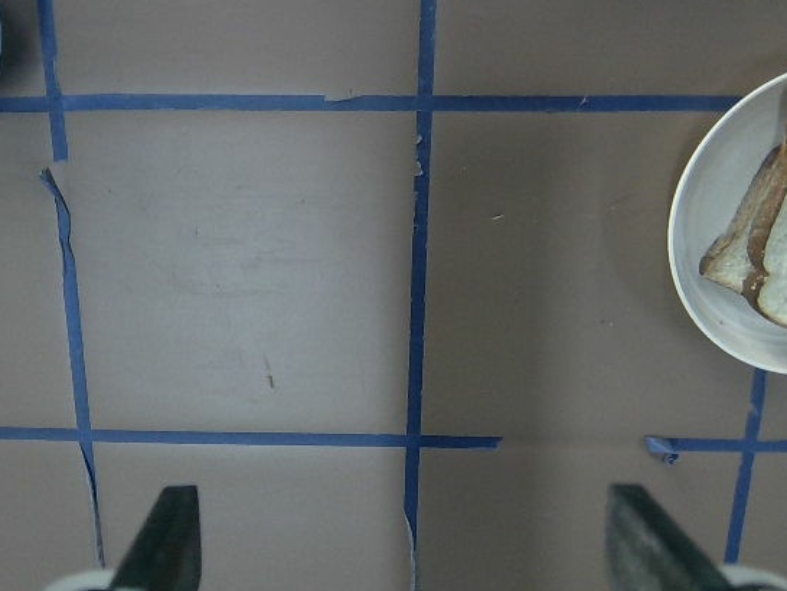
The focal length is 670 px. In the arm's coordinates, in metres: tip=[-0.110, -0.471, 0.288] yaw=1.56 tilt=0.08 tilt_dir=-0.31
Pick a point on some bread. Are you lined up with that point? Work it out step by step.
Bread: at (756, 258)
Spot straight below the gripper: (377, 260)
Error right in the image ~ 0.241 m
Error up in the image ~ 0.004 m
Image right, in the arm's axes = (cos(yaw), sin(yaw)) = (cos(1.56), sin(1.56)) = (0.011, 1.000)
Image up, in the arm's axes = (-sin(yaw), cos(yaw)) = (-1.000, 0.011)
Move = error right * image right + error up * image up = 0.241 * (0.011, 1.000) + 0.004 * (-1.000, 0.011) = (-0.001, 0.241) m
New position = tip + move = (-0.110, -0.471) + (-0.001, 0.241) = (-0.111, -0.230) m
Length of the move = sqrt((-0.001)**2 + 0.241**2) = 0.241 m
Lined up (within 0.02 m)? 0.241 >= 0.02, so no
